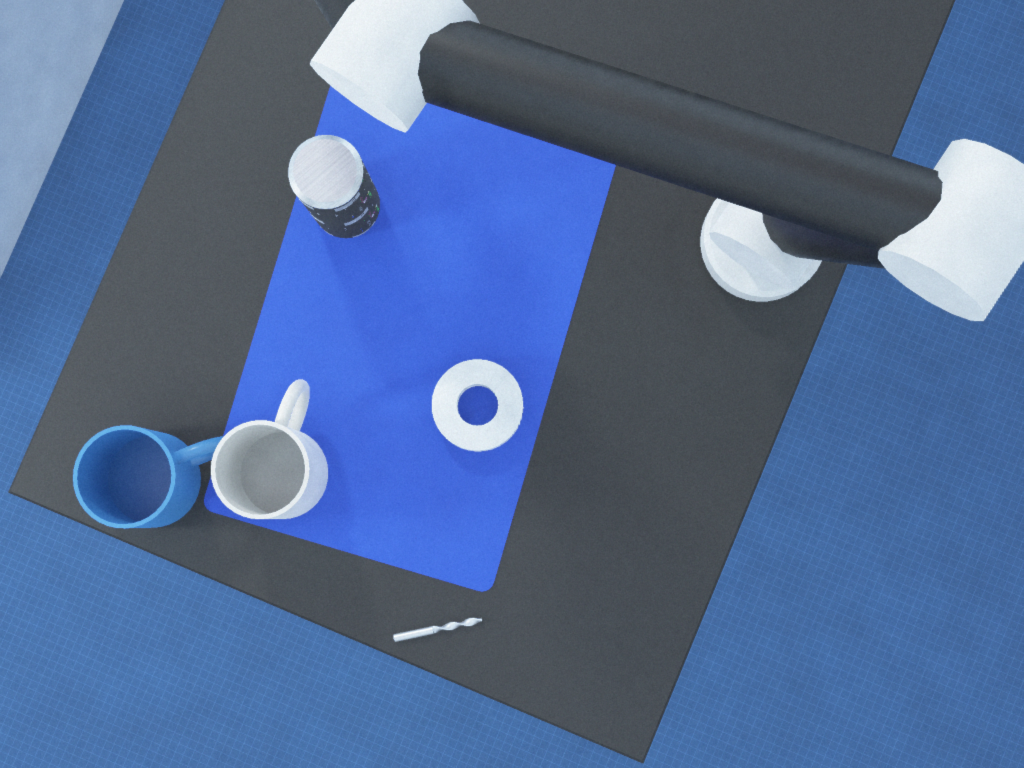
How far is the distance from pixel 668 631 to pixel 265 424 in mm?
348

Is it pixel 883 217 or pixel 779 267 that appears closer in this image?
pixel 883 217

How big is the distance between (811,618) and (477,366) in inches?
33.07

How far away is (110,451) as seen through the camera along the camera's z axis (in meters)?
1.286

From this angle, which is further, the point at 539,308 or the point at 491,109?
the point at 539,308

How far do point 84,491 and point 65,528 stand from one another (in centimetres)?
81.2

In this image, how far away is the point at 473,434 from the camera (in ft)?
4.227

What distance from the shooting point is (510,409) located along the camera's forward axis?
129.0 centimetres

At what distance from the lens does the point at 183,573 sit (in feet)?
6.568

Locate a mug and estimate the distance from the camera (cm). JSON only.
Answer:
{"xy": [139, 476], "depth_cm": 130.5}

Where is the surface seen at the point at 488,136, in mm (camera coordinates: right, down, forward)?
(-18, -194, 1326)

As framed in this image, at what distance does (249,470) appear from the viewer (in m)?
1.304

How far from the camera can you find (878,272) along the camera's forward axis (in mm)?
2016

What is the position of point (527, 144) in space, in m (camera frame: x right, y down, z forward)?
(0.012, -0.188, 1.325)

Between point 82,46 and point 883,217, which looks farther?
point 82,46

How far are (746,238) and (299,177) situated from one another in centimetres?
31.5

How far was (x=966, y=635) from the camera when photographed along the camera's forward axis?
1980 millimetres

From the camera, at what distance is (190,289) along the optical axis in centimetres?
132.1
